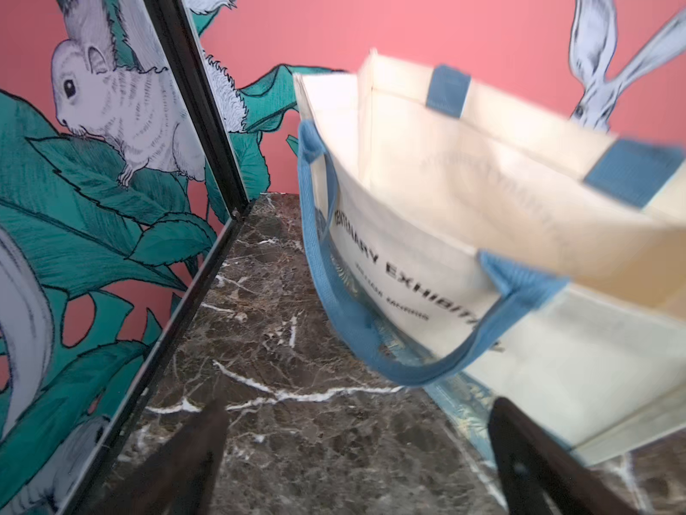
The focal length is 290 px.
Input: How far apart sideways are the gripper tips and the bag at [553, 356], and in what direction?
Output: Right: 11.6cm.
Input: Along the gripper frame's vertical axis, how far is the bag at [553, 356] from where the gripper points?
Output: Down: 4.2cm.
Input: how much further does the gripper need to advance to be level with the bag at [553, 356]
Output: Approximately 6.3cm.
